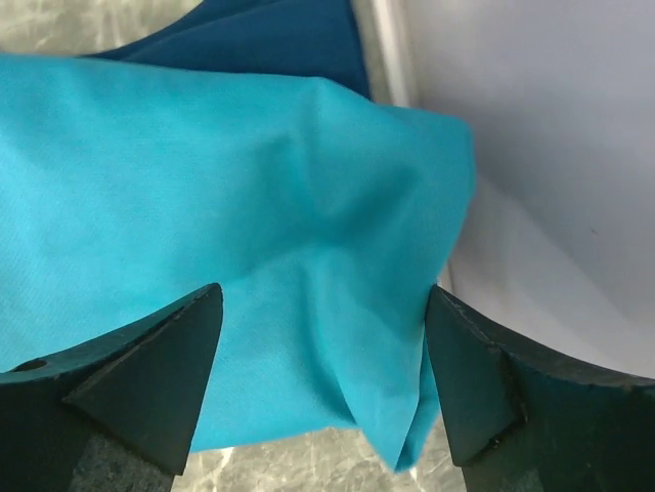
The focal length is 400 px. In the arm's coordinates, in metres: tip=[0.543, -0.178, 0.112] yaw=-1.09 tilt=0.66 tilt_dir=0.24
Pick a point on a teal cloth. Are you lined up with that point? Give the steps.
Teal cloth: at (156, 183)
Spot straight below the gripper: (317, 283)
Offset right in the picture ≈ -0.060 m
Offset up in the picture ≈ 0.039 m
Picture right, in the arm's axes = (cos(yaw), sin(yaw)) = (cos(-1.09), sin(-1.09)) = (0.462, -0.887)
Picture up, in the arm's axes = (-sin(yaw), cos(yaw)) = (0.887, 0.462)
Move = offset right × picture right + offset up × picture up = -0.060 × (0.462, -0.887) + 0.039 × (0.887, 0.462) = (0.007, 0.071) m
New position = tip + move = (0.543, -0.178) + (0.007, 0.071) = (0.550, -0.107) m
Distance to move = √(0.007² + 0.071²) = 0.071 m
Lined up (within 0.02 m)? 0.071 ≥ 0.02, so no
